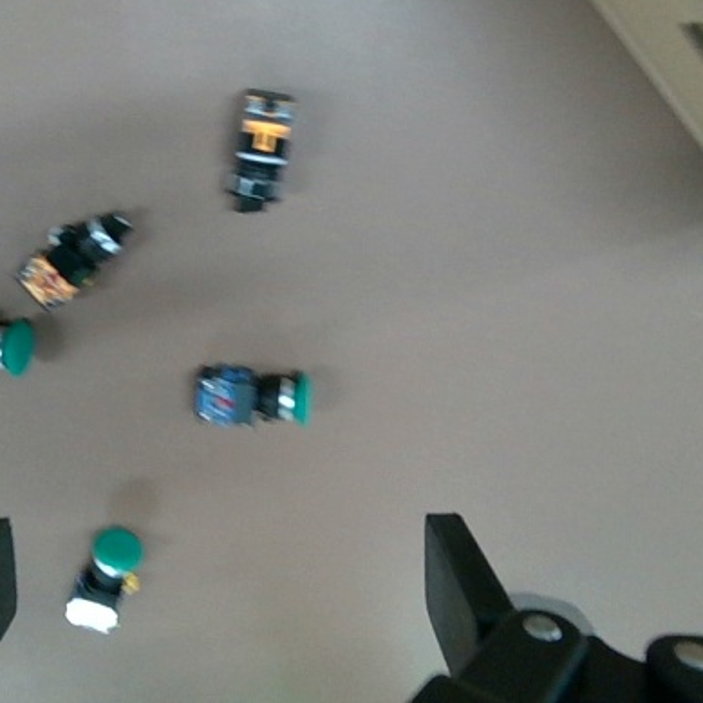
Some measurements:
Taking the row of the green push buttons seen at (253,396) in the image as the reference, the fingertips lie below it.
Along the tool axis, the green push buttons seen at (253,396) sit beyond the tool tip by 321 millimetres.
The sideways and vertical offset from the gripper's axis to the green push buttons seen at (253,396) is 5 millimetres to the right and 65 millimetres down.
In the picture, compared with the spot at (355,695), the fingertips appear higher.
